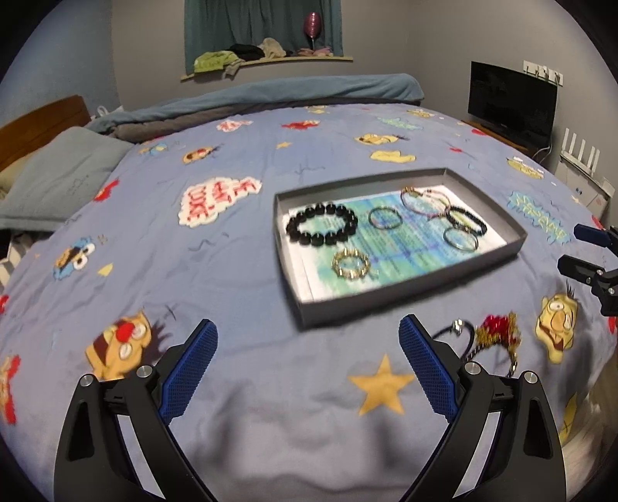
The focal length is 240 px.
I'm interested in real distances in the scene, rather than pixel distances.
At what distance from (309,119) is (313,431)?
0.87 metres

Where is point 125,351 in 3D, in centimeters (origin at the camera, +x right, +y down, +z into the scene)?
(-18.6, 9.8, 17.3)

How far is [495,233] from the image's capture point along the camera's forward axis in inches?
10.17

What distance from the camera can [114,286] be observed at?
0.792ft

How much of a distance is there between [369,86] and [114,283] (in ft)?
4.29

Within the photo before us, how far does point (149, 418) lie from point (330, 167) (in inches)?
17.64

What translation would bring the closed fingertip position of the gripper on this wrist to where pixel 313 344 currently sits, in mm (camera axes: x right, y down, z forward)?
(4, 38, 56)

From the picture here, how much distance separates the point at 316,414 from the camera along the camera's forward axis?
0.14 meters

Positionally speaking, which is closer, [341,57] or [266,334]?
[266,334]

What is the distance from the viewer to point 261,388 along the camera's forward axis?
15.7 centimetres

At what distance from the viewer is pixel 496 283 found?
201 mm

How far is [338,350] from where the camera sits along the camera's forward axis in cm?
18.0

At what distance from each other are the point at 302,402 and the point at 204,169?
20.23 inches

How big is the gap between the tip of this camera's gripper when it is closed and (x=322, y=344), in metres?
0.07

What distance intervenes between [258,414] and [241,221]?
25.2cm

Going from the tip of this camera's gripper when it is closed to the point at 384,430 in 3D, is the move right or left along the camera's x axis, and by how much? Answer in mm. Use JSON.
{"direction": "right", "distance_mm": 55}

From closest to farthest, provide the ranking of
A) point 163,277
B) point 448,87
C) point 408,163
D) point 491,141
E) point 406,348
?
point 406,348 < point 163,277 < point 408,163 < point 491,141 < point 448,87

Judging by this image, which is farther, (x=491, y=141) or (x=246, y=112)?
(x=246, y=112)

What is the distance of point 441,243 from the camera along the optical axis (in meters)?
0.26

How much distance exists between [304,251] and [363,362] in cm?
14.3

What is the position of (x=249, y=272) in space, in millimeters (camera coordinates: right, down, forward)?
(-65, 19, 255)

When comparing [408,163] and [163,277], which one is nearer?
[163,277]

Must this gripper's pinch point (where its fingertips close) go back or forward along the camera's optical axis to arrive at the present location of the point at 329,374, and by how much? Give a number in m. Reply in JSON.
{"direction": "forward", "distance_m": 0.035}

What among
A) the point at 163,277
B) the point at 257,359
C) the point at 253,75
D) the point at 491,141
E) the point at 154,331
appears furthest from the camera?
the point at 253,75

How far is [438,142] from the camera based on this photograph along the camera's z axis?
0.55 m

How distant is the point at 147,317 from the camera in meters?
0.21

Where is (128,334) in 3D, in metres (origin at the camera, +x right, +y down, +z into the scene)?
(-0.191, 0.084, 0.187)
